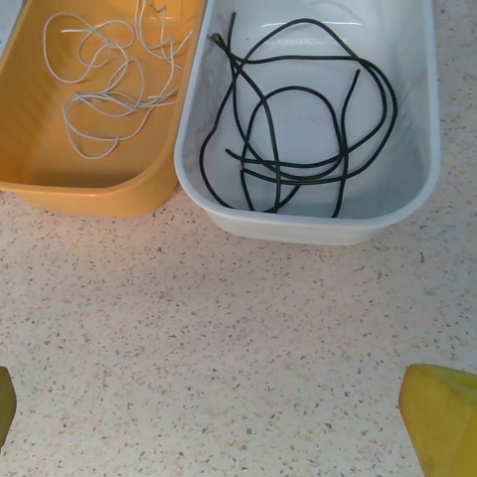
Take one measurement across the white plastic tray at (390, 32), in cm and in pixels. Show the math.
Real size ~ 16.2 cm
Edges: (181, 122), (438, 122)
Size in the image = 438 - 181 = 257 px
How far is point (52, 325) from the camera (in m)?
0.298
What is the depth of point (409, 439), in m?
0.234
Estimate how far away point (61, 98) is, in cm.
37.3
